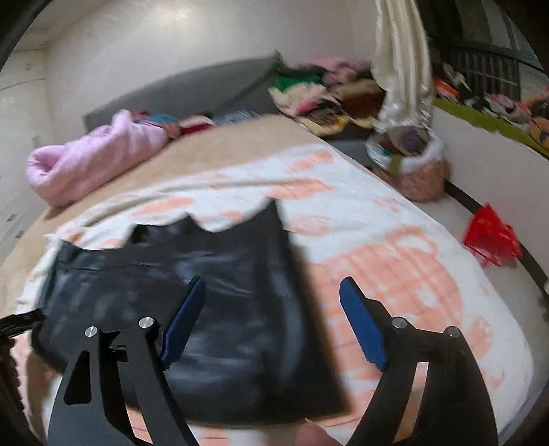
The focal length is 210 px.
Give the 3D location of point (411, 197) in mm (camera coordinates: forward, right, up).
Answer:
(1121, 871, 183)

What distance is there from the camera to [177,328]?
74 millimetres

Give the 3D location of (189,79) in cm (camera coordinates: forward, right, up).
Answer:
(147.1, -76.9, 134.0)

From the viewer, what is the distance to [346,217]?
0.334 meters

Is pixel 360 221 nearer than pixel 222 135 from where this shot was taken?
Yes

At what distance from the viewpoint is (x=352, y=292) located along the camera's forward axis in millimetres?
98

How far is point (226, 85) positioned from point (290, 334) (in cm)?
196.4

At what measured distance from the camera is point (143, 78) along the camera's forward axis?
1.428m

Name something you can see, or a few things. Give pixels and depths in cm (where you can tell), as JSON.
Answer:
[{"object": "red bag", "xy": [490, 240]}, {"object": "pink basket", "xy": [418, 178], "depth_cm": 102.8}, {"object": "green-edged ledge", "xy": [480, 120]}]

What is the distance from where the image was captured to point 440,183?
105.9 cm

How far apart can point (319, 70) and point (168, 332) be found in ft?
5.673

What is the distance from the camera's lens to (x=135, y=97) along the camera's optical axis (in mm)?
1417

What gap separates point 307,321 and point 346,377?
0.223 feet

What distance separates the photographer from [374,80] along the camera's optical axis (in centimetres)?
122.2

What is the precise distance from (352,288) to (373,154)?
53.66 inches

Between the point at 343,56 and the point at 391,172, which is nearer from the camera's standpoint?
the point at 391,172

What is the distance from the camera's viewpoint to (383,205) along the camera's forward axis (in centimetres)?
34.7

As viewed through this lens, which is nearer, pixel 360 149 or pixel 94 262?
pixel 94 262
